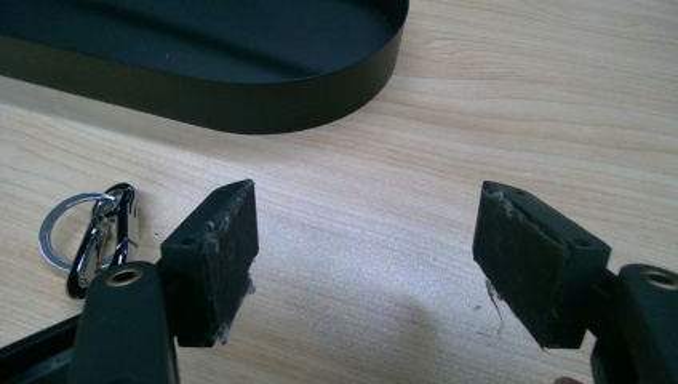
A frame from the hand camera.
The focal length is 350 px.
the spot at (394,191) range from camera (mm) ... 148
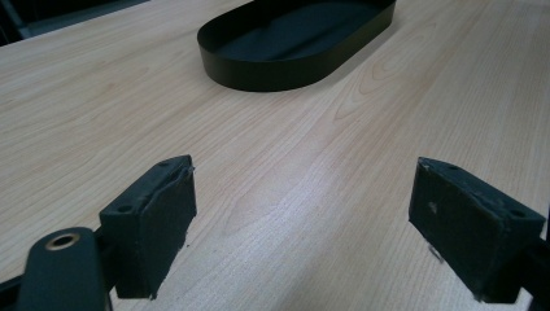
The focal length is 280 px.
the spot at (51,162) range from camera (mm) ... 210
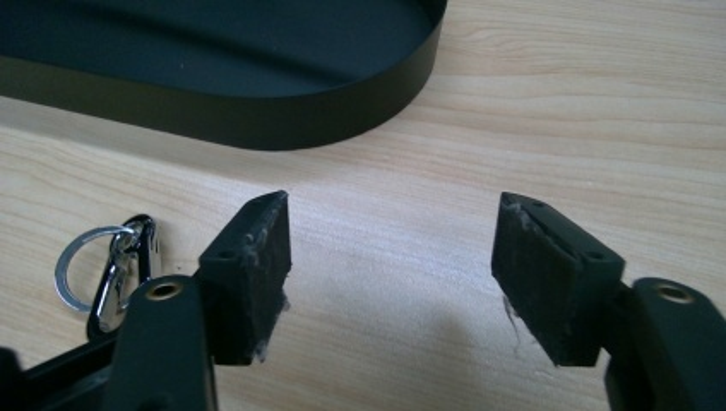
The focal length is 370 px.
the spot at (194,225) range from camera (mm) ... 138
